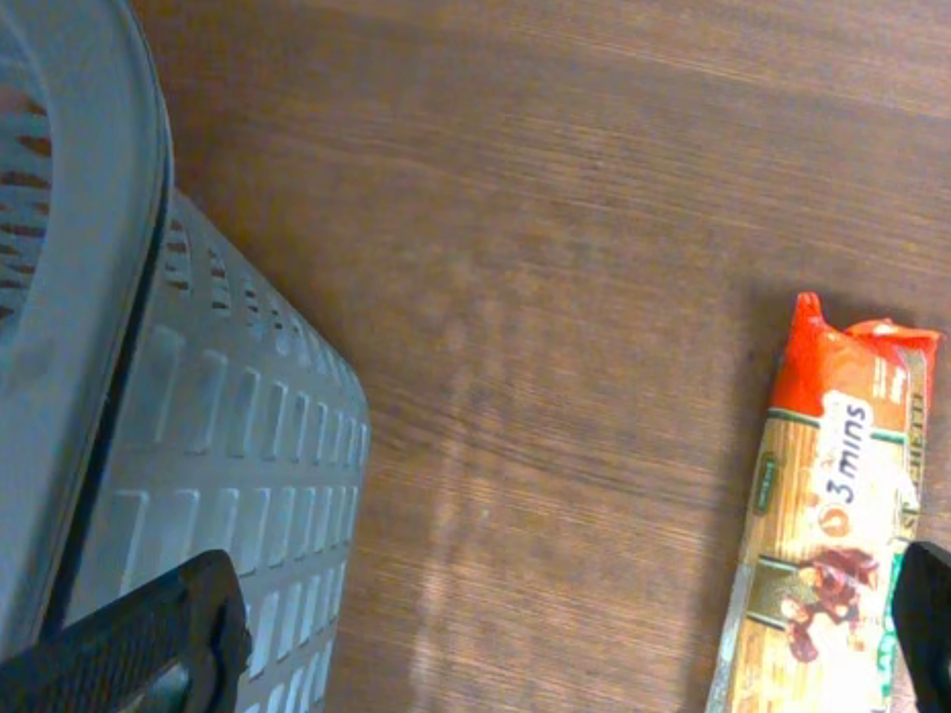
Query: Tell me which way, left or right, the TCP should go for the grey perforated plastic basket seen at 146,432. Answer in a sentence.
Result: Relative to the gripper, the grey perforated plastic basket seen at 146,432 is on the left.
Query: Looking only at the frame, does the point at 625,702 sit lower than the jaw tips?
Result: Yes.
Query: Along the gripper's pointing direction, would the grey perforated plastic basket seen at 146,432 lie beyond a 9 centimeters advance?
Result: No.
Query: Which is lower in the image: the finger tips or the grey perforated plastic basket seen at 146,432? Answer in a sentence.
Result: The finger tips are lower in the image.
